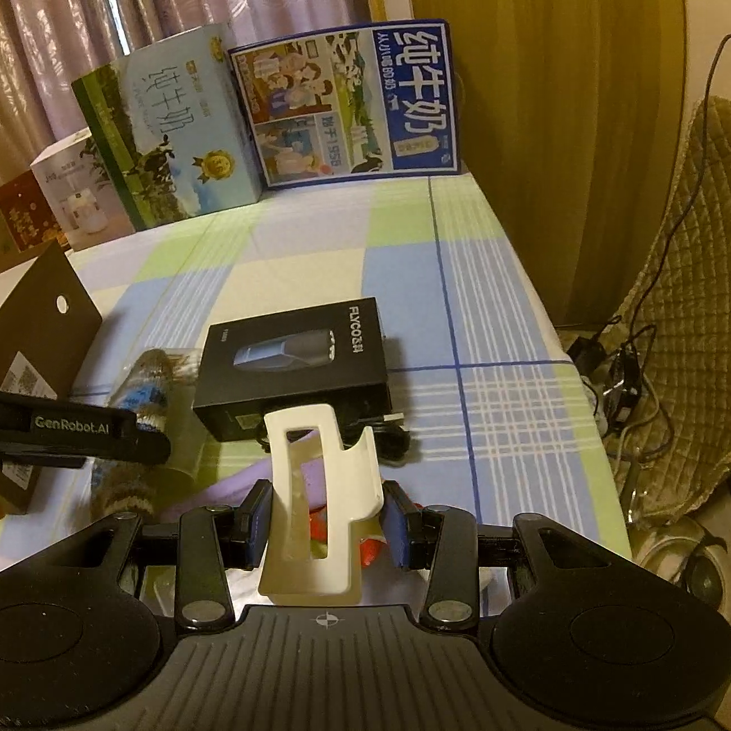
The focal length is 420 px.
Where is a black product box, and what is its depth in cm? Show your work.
Position in the image: (322, 353)
Endpoints: (197, 385), (384, 356)
Size in the image = √((384 - 197)² + (385 - 356)²) = 189 px
Actual size ≈ 12.2 cm
Depth = focal length × actual size / size in the image = 420 × 12.2 / 189 = 27.1 cm
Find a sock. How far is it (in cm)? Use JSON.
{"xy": [119, 486], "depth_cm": 21.3}
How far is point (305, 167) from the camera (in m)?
0.53
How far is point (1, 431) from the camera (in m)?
0.12
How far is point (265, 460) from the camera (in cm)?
24.1
